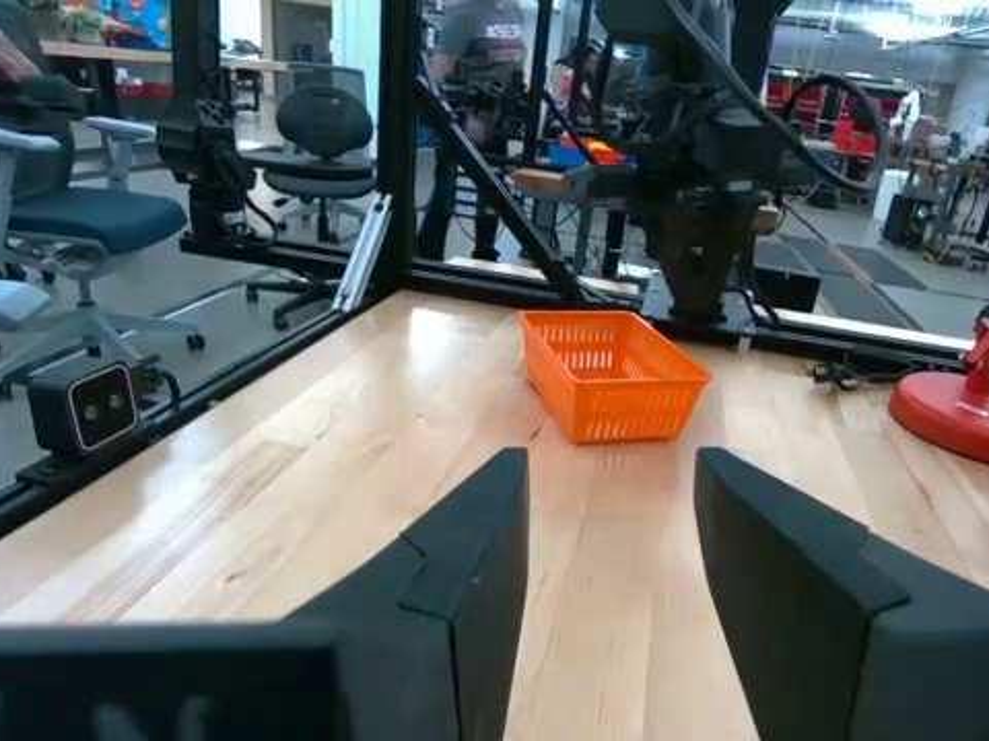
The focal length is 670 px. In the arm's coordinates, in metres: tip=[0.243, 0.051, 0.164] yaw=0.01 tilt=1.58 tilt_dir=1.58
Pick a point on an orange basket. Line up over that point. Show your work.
Orange basket: at (639, 381)
Spot straight below the gripper: below the picture
Offset right in the picture ≈ 0.061 m
Offset up in the picture ≈ 0.353 m
Picture right, in the arm's axes = (cos(yaw), sin(yaw)) = (cos(0.01), sin(0.01)) = (1.000, 0.010)
Picture up, in the arm's axes = (-sin(yaw), cos(yaw)) = (-0.010, 1.000)
Move = offset right × picture right + offset up × picture up = 0.061 × (1.000, 0.010) + 0.353 × (-0.010, 1.000) = (0.057, 0.354) m
Goal = tip + move = (0.243, 0.051) + (0.057, 0.354) = (0.300, 0.405) m
Distance to move = √(0.057² + 0.354²) = 0.359 m
Lined up before the move (within 0.02 m)? 0.359 ≥ 0.02, so no
